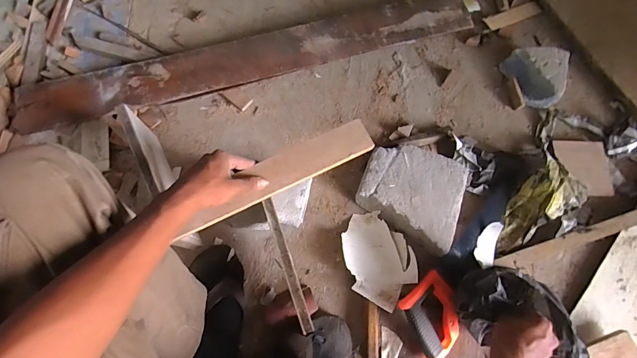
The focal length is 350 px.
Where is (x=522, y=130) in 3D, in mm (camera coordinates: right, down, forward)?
(480, -115, 837)

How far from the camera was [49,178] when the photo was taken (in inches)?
13.31

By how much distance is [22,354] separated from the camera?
0.784ft

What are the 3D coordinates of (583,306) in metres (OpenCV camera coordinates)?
(0.521, 0.251, 0.719)

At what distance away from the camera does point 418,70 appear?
34.08 inches

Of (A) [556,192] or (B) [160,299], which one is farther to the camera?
(A) [556,192]

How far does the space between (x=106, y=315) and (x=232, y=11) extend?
801 millimetres

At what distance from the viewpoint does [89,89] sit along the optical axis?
2.453 ft

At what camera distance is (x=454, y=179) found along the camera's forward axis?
72.1 cm

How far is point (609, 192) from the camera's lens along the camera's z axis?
30.78 inches

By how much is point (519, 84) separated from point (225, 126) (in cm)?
70.3

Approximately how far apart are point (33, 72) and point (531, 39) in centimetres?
123.8

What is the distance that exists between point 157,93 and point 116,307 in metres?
0.554

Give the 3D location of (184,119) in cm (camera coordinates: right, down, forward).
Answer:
(-31.2, -13.9, 78.9)

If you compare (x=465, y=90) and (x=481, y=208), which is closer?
(x=481, y=208)

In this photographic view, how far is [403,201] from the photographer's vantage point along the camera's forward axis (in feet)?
2.294

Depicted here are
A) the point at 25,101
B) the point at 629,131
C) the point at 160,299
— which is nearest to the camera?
the point at 160,299

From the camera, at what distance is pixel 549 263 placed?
2.445ft

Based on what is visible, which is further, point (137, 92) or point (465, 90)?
point (465, 90)

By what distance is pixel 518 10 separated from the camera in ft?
3.014

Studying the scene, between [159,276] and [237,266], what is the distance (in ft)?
0.732

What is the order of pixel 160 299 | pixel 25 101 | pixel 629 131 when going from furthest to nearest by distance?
pixel 629 131, pixel 25 101, pixel 160 299

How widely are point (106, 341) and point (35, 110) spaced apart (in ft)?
2.201
